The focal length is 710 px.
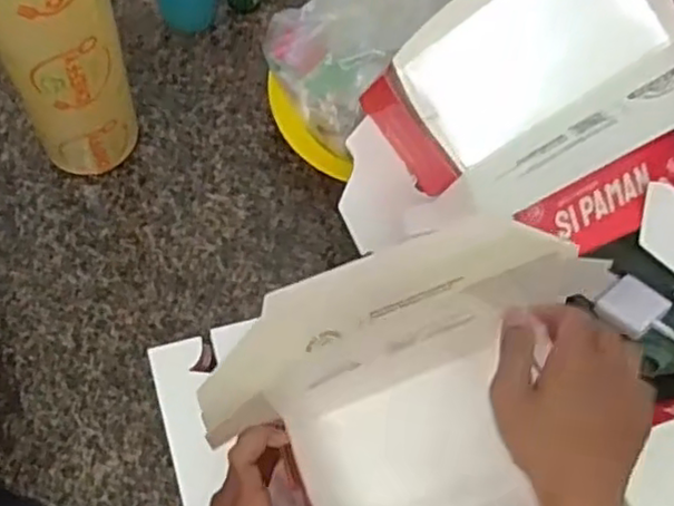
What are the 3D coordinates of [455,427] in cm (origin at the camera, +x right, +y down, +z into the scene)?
(8.5, 13.4, 54.9)

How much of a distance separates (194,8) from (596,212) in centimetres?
42.4

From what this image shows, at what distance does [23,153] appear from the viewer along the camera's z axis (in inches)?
27.61

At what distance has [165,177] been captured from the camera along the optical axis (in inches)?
27.92

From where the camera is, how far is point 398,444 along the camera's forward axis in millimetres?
541

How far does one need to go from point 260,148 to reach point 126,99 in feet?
0.48

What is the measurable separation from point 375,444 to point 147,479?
214 millimetres

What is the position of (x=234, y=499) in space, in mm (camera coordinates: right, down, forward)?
(-75, 176, 482)

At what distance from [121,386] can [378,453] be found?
0.815ft

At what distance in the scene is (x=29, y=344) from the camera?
627 millimetres

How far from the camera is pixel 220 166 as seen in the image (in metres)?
0.72

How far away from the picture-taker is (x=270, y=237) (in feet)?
2.31

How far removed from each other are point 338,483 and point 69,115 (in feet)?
1.24

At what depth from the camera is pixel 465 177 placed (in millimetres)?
619

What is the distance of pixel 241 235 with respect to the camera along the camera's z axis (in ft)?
2.30

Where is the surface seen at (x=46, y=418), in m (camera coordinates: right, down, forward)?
(-0.271, 0.152, 0.607)

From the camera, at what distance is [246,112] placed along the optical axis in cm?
74.8
